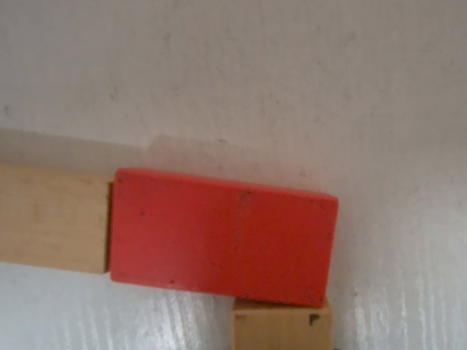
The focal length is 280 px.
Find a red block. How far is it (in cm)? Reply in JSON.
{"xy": [203, 234], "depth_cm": 8.0}
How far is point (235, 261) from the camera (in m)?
0.081
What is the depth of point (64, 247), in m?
0.081
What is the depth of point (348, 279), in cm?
9.8
